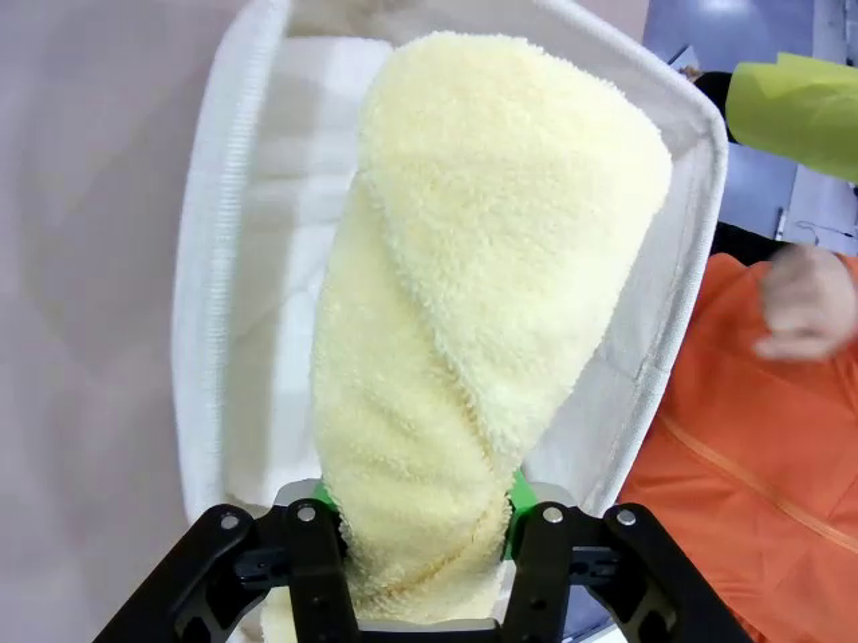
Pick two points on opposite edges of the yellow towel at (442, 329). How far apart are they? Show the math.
Physical size ≈ 5.9 cm
Opposite edges: (326, 280), (573, 384)
Apparent size = √((573 − 326)² + (384 − 280)²) = 268 px
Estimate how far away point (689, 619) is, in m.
0.070
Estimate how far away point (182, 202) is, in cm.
21.9
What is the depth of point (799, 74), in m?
0.849
